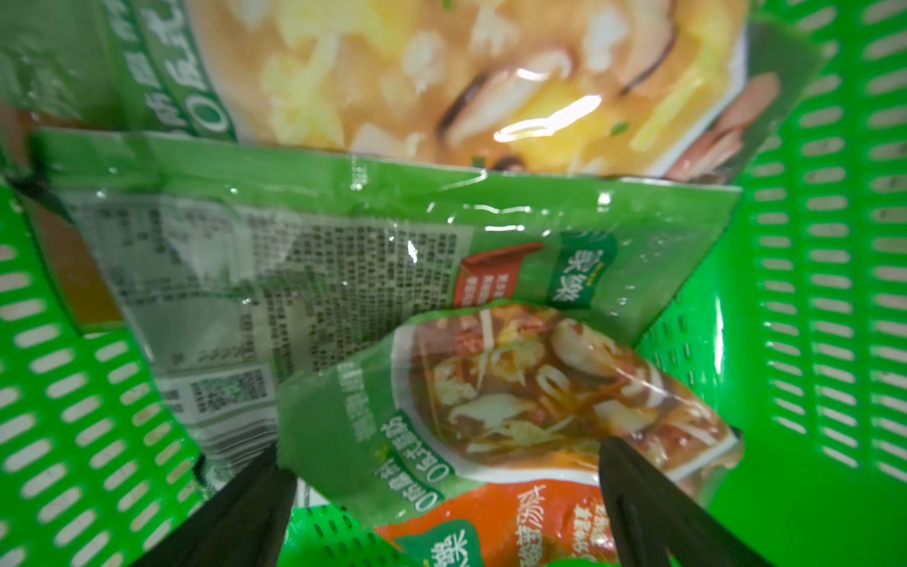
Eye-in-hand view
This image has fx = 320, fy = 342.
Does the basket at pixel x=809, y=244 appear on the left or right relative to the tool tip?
right
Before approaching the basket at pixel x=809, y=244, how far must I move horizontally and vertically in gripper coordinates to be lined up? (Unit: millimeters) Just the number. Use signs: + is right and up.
117, 50
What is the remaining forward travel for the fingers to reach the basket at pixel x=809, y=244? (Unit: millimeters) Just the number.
33
